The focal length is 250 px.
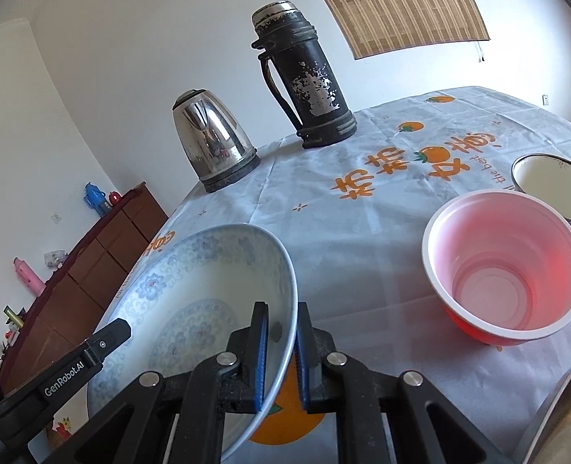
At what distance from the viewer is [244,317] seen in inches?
5.61

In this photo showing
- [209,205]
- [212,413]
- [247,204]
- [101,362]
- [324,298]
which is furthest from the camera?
[209,205]

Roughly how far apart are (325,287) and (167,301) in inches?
5.34

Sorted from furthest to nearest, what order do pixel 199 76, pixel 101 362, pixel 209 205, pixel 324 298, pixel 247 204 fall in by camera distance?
1. pixel 199 76
2. pixel 209 205
3. pixel 247 204
4. pixel 324 298
5. pixel 101 362

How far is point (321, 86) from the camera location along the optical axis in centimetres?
43.6

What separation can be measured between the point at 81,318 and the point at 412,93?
2.877 m

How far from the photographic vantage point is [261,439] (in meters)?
0.124

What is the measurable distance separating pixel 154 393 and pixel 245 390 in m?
0.029

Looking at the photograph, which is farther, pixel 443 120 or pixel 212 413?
pixel 443 120

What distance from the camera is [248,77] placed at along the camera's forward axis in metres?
1.547

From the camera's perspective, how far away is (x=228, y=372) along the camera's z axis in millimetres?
71

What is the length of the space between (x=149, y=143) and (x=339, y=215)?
224.0 centimetres

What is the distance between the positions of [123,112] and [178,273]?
237.3 centimetres

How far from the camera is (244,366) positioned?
0.076 metres

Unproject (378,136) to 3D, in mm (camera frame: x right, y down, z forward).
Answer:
(179, -185, 434)

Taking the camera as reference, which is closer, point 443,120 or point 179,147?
point 443,120

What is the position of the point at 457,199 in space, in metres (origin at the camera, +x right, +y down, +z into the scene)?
(0.123, -0.024, 0.149)

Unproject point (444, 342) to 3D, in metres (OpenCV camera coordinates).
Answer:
(0.104, 0.070, 0.128)

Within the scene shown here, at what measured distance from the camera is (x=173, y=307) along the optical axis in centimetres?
18.0

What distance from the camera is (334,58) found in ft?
4.572

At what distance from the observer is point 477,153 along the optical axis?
264 millimetres

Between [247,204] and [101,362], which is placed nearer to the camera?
[101,362]

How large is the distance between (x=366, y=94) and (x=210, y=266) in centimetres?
177.2
